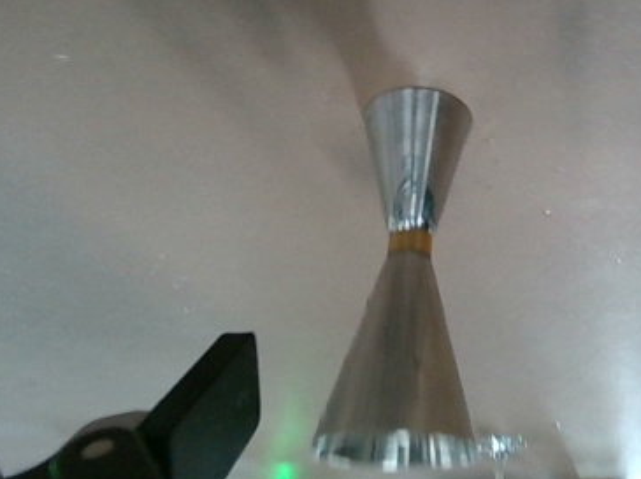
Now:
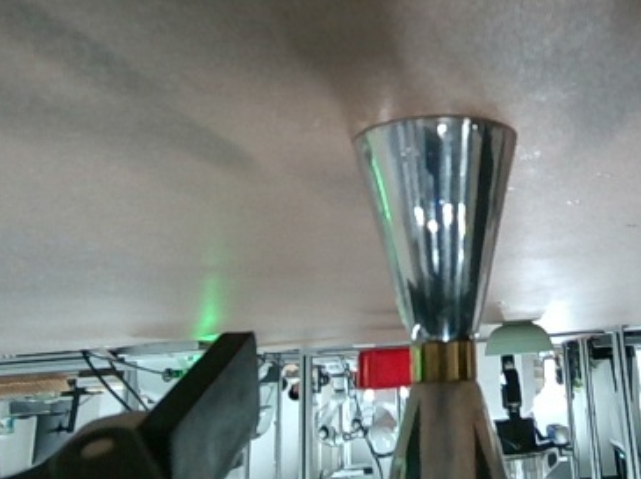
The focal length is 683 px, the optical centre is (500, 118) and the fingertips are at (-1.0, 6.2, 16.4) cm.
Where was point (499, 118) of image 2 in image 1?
[459, 96]
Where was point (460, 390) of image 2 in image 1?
[414, 260]
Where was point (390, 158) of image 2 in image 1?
[383, 115]
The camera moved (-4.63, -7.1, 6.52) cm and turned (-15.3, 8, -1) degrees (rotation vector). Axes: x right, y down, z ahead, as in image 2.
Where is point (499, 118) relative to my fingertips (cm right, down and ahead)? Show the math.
Match in image 1: (459, 96)
Lens distortion: small
With the camera's turn undone = (459, 96) rotated by (15.3, -8, 1) degrees = (359, -97)
Shift in y = -97 − 118 = -215 px
Pixels from centre = -97 − 118 = -215 px
Depth = (focal length × move down − pixels from centre × move ahead) ÷ shift = (683 × (-7.1) − (-215) × 6.52) ÷ (-215) = (-4849.3 − (-1401.8)) ÷ (-215) = -3447.5 ÷ (-215) = 16.0 cm
Right of the camera = (x − centre x) × depth ÷ focal length = (499 − 500) × 16.0 ÷ 683 = 0.0 cm
Down from the camera = (y − centre y) × depth ÷ focal length = (118 − 118) × 16.0 ÷ 683 = 0.0 cm
Offset = (right, down, depth) − fingertips = (0.0, 0.0, 16.0) − (-1.0, 6.2, 16.4) = (1.0, -6.2, -0.4) cm
Between the fingers? no
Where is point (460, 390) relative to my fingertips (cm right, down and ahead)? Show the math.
Match in image 1: (414, 260)
Lens distortion: small
With the camera's turn undone = (414, 260) rotated by (15.3, -8, 1) degrees = (316, 74)
Shift in y = 74 − 390 = -316 px
Pixels from centre = 74 − 118 = -44 px
Depth = (focal length × move down − pixels from centre × move ahead) ÷ shift = (683 × (-7.1) − (-44) × 6.52) ÷ (-316) = (-4849.3 − (-286.88)) ÷ (-316) = -4562.42 ÷ (-316) = 14.4 cm
Right of the camera = (x − centre x) × depth ÷ focal length = (460 − 500) × 14.4 ÷ 683 = -0.8 cm
Down from the camera = (y − centre y) × depth ÷ focal length = (390 − 118) × 14.4 ÷ 683 = 5.7 cm
Offset = (right, down, depth) − fingertips = (-0.8, 5.7, 14.4) − (-1.0, 6.2, 16.4) = (0.2, -0.5, -2.0) cm
Between the fingers? yes
